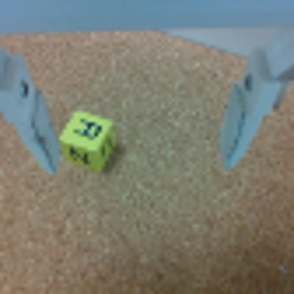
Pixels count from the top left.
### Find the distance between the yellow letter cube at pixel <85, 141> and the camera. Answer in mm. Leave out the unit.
302

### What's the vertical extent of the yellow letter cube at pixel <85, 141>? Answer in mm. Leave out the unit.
35

